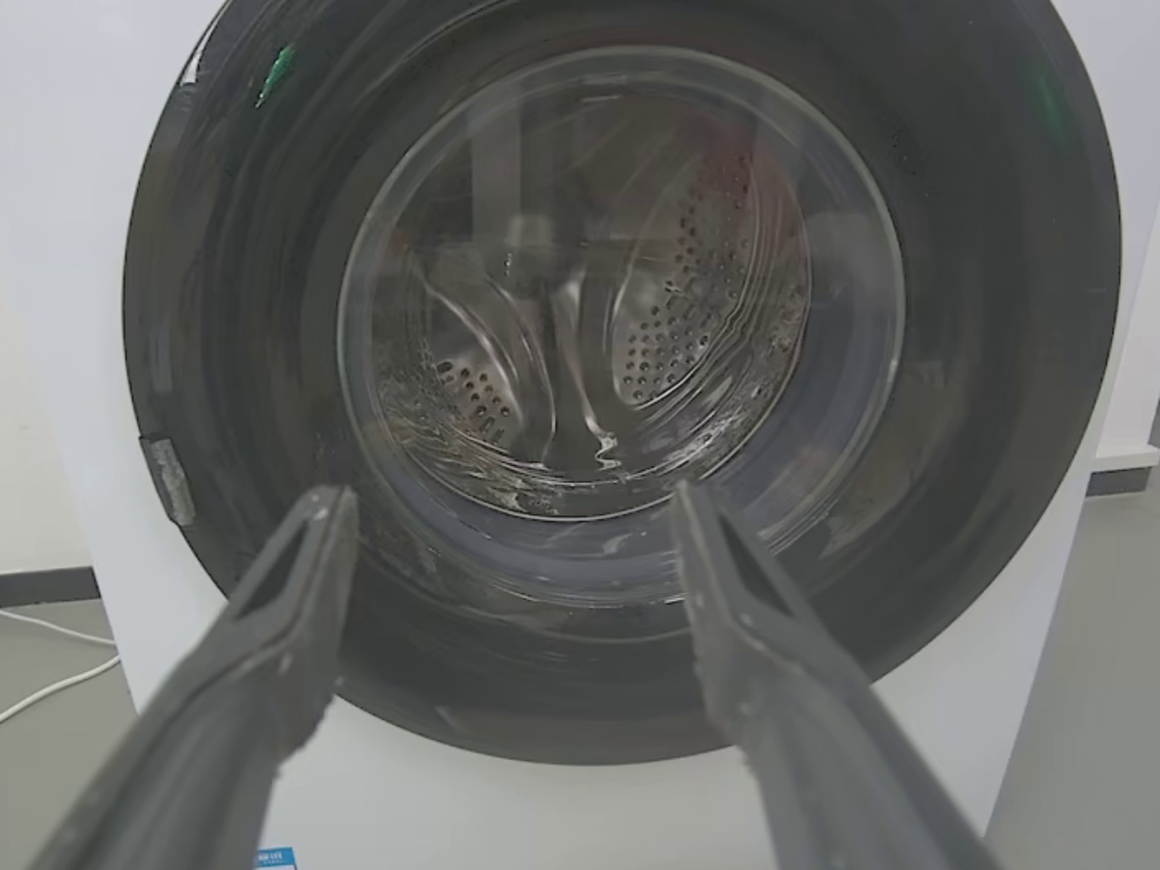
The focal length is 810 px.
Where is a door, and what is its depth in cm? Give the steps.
Position in the image: (224, 300)
Edge pixels: (124, 327), (1111, 327)
Span in the image = 1111 - 124 = 987 px
Actual span: about 48.3 cm
Distance = focal length * actual span / span in the image = 810 * 48.3 / 987 = 39.6 cm
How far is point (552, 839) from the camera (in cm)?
58.1
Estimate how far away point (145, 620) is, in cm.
47.3
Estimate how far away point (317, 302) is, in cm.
40.9
